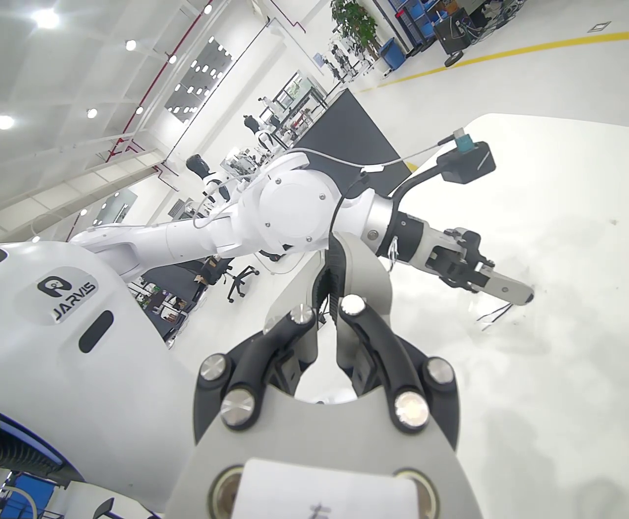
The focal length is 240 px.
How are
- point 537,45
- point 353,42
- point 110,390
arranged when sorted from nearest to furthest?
point 110,390
point 537,45
point 353,42

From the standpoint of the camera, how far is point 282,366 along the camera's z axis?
0.253 feet

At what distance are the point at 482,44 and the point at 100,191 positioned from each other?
677.7 cm

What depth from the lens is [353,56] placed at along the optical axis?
5.114 meters

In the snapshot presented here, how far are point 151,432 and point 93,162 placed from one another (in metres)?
6.767

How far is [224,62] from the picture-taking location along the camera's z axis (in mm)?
5182

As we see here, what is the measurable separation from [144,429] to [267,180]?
40.5cm

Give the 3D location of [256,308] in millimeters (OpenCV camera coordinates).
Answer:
(-711, 661, 2452)

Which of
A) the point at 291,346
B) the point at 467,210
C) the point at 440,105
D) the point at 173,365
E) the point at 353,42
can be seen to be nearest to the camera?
the point at 291,346

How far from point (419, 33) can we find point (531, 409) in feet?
18.610

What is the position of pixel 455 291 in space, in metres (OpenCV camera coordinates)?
(0.234, 0.083, 0.425)

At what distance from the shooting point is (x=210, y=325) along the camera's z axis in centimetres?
311.5

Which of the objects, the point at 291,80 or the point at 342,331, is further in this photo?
the point at 291,80

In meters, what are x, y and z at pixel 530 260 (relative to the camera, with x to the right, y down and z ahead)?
(0.323, 0.024, 0.369)

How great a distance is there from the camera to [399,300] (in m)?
0.497

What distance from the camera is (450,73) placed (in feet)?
9.326

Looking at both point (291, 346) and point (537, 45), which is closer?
point (291, 346)

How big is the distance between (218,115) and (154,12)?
2.162 metres

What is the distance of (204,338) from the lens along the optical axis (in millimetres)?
2929

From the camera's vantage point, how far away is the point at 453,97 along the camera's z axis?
243.3cm

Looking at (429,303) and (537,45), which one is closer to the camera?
(429,303)

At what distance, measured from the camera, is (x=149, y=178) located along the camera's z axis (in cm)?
548.3

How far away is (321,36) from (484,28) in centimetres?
362.4
